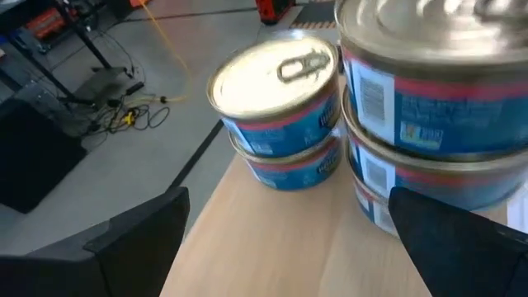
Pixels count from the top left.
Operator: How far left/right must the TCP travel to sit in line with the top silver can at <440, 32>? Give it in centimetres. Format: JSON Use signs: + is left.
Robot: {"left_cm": -4.4}
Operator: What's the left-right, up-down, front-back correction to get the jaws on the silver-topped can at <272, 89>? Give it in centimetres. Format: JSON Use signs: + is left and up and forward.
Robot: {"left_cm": 0.7, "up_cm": 3.6, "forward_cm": 6.3}
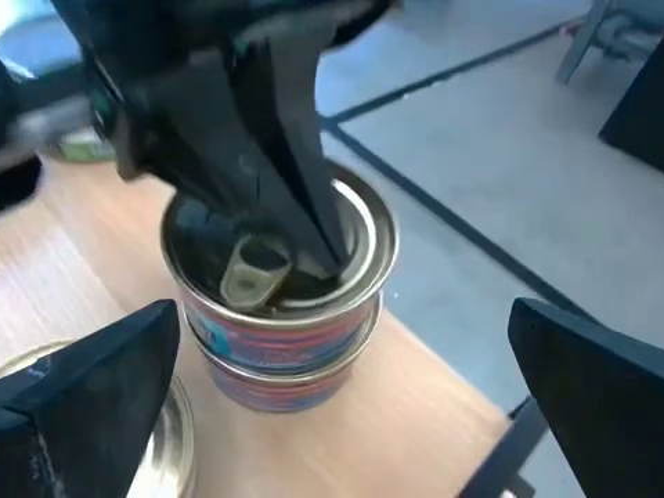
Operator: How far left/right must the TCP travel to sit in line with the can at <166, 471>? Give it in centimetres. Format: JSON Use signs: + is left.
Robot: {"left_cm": 6.9}
